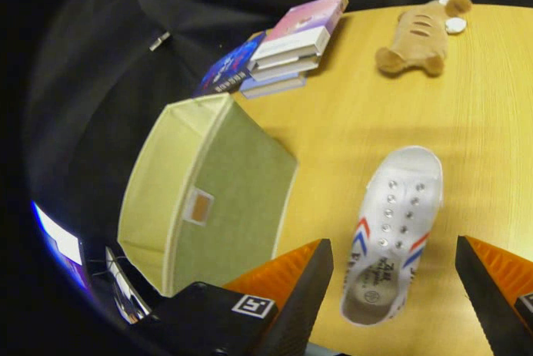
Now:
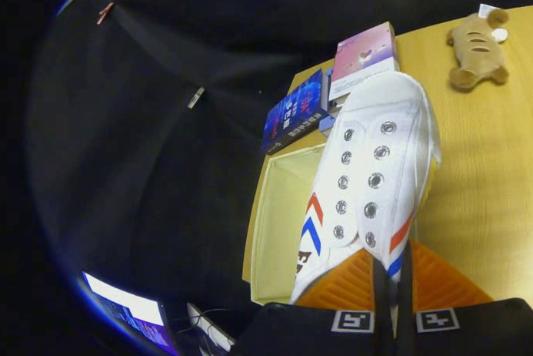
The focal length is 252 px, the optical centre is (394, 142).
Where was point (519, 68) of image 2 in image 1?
[463, 64]
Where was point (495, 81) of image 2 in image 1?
[427, 72]
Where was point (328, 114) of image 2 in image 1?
[249, 78]
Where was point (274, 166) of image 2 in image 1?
[169, 113]
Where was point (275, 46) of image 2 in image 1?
[241, 5]
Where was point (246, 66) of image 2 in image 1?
[212, 21]
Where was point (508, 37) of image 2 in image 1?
[464, 29]
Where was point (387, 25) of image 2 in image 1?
out of view
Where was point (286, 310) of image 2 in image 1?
on the gripper
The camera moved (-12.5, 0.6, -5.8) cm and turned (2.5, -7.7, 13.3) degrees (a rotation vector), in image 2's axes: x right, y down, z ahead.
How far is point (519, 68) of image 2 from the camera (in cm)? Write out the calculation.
In image 1: (463, 64)
Lens distortion: too large to triangulate
Estimated depth ≈ 47.2 cm
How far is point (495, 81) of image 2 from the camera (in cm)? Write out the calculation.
In image 1: (427, 72)
Lens distortion: too large to triangulate
Estimated depth ≈ 48.4 cm
